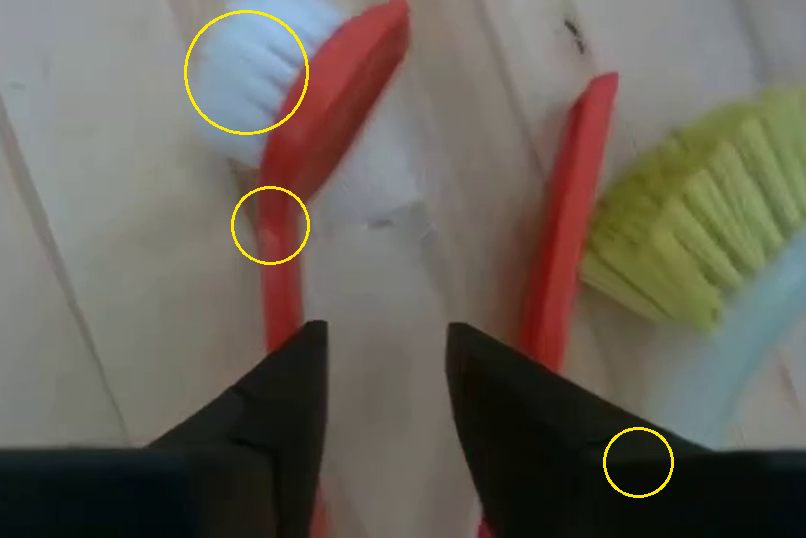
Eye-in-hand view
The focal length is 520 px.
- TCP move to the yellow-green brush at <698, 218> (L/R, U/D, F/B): Right by 7 centimetres, up by 2 centimetres, forward by 2 centimetres.
